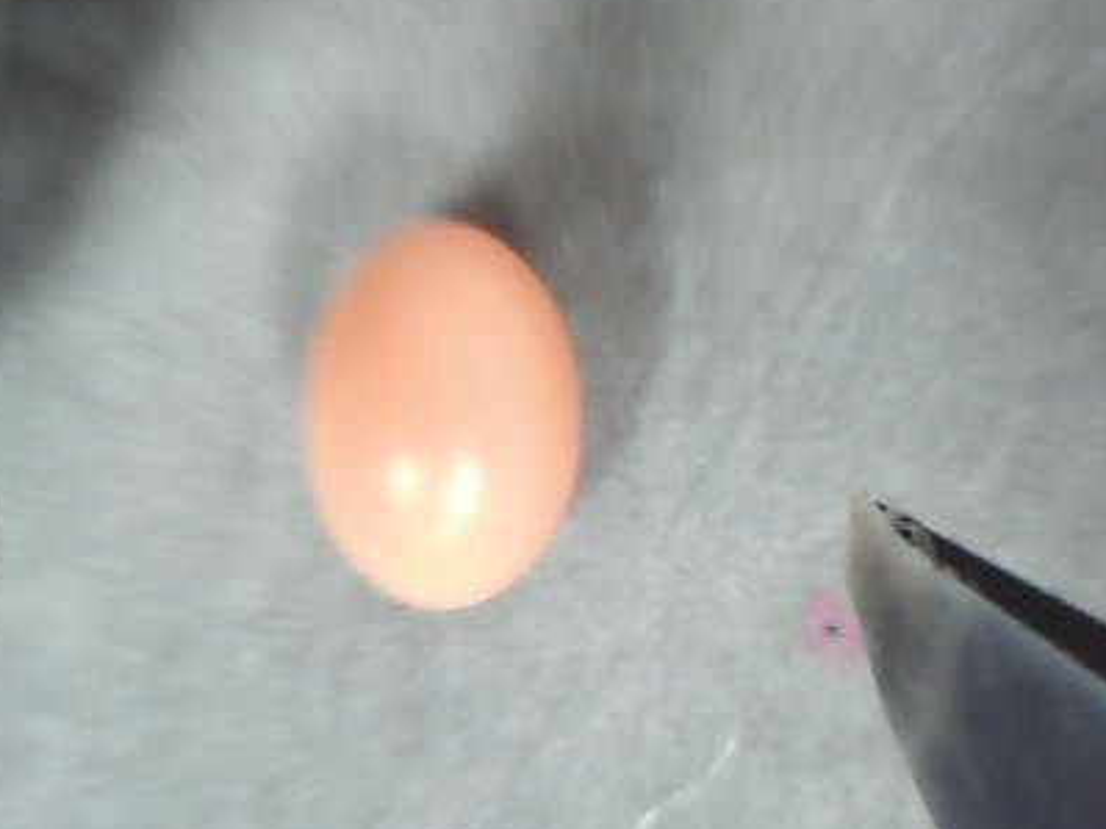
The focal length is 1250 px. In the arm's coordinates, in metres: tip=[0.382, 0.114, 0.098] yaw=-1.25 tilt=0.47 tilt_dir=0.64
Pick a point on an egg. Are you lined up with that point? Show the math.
Egg: pixel (439, 408)
Spot straight below the gripper: (495, 492)
Gap right in the image ≈ -0.009 m
Gap up in the image ≈ 0.012 m
Image right, in the arm's axes = (cos(yaw), sin(yaw)) = (cos(-1.25), sin(-1.25)) = (0.315, -0.949)
Image up, in the arm's axes = (-sin(yaw), cos(yaw)) = (0.949, 0.315)
Move = gap right × image right + gap up × image up = -0.009 × (0.315, -0.949) + 0.012 × (0.949, 0.315) = (0.009, 0.012) m
New position = tip + move = (0.382, 0.114) + (0.009, 0.012) = (0.391, 0.126) m
Distance to move = √(0.009² + 0.012²) = 0.015 m
Lined up (within 0.02 m)? 0.015 < 0.02, so yes
